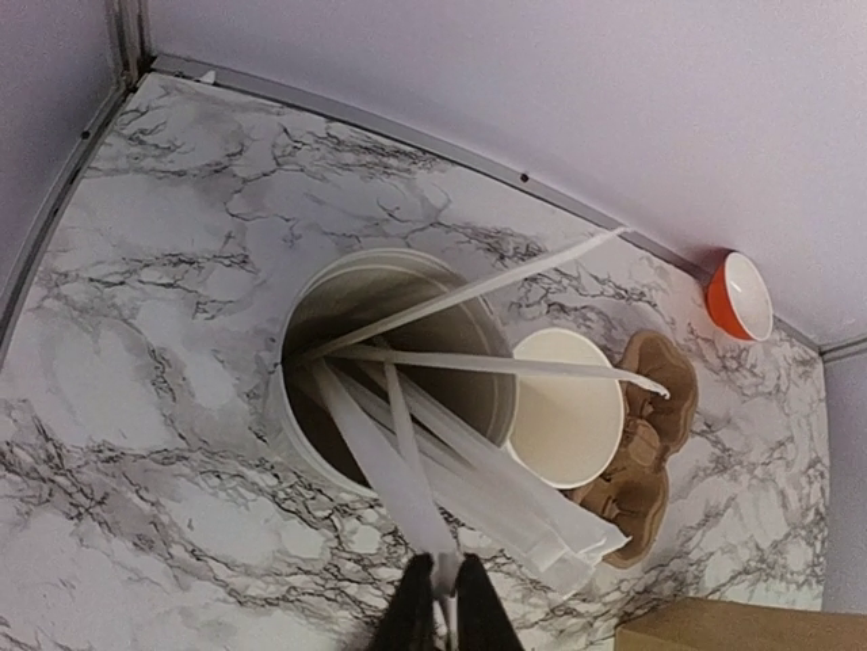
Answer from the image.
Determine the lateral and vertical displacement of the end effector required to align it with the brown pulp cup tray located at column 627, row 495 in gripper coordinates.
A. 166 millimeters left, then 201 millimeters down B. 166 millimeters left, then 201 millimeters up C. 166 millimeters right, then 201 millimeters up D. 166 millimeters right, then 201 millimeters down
D.
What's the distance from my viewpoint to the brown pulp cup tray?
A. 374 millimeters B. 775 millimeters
A.
